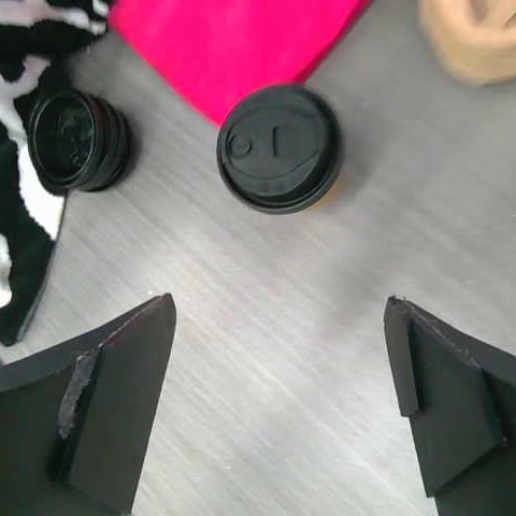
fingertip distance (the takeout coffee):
152 mm
